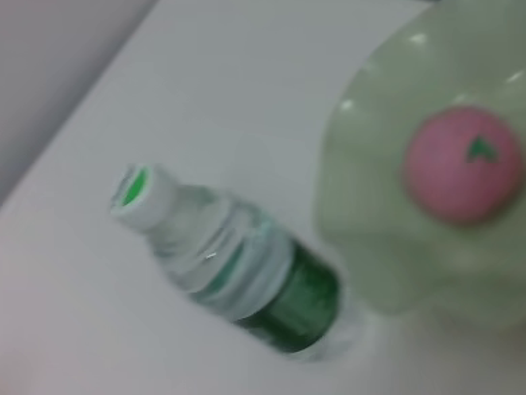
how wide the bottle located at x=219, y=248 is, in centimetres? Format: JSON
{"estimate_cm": 5.8}

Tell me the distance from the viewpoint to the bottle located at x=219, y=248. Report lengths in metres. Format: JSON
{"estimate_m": 0.410}

